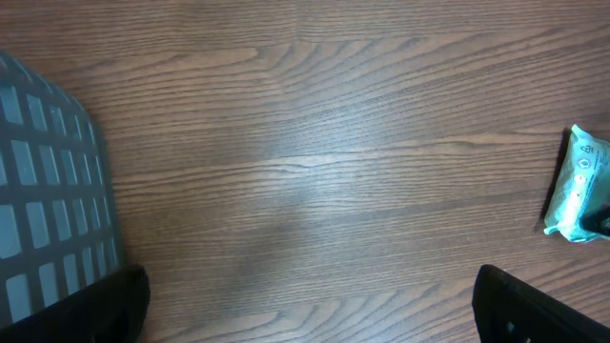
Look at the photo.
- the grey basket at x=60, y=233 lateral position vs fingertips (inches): 6 left
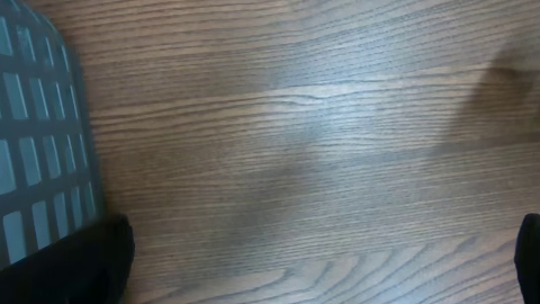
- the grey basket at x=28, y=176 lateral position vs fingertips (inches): 6 left
